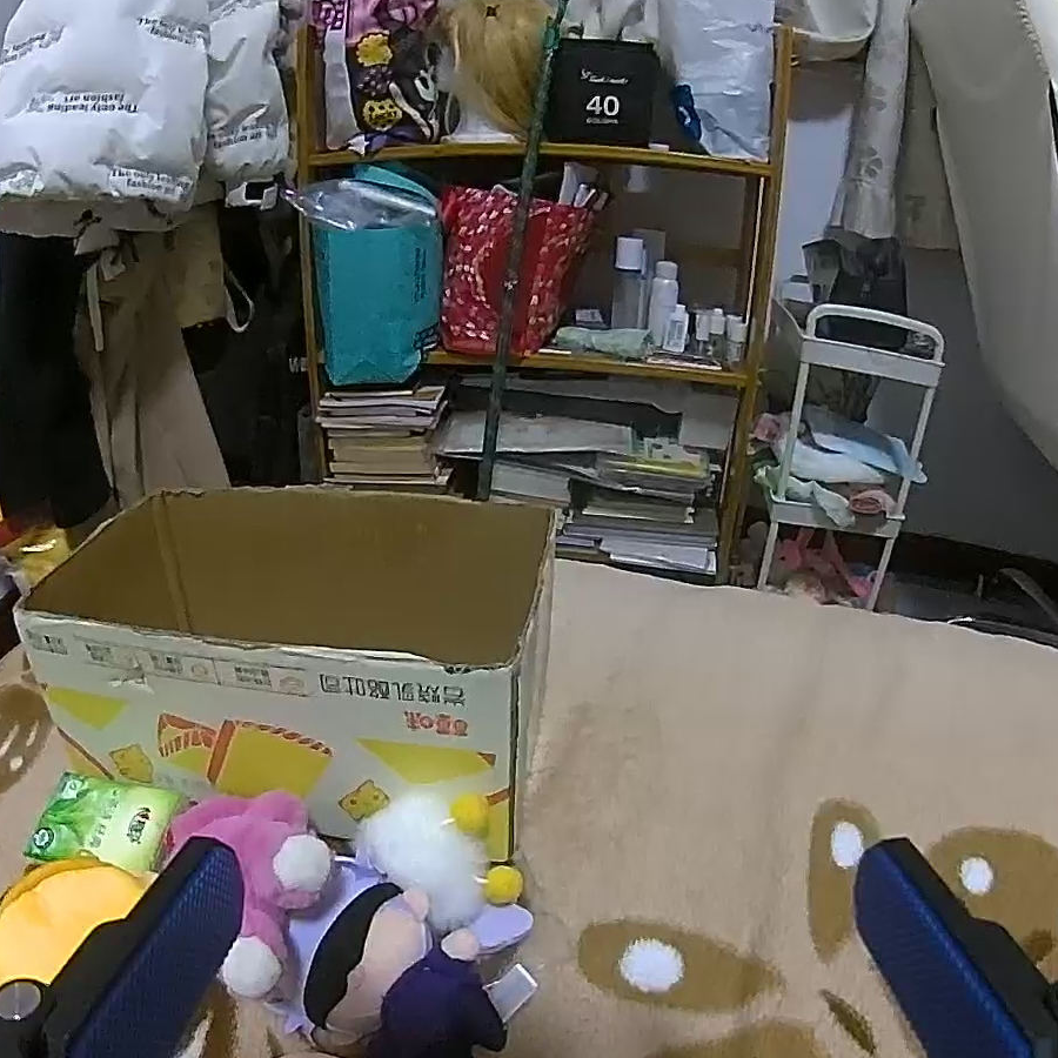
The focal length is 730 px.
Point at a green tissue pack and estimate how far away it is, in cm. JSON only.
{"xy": [106, 823], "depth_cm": 28.2}
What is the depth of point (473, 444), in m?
1.112
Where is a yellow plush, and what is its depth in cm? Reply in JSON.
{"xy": [65, 918], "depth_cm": 21.3}
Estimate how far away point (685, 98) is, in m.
0.802
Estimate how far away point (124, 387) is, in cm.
93.2
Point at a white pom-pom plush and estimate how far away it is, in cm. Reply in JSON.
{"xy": [428, 855], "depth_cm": 27.1}
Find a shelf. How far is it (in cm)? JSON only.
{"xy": [631, 368], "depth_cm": 101.2}
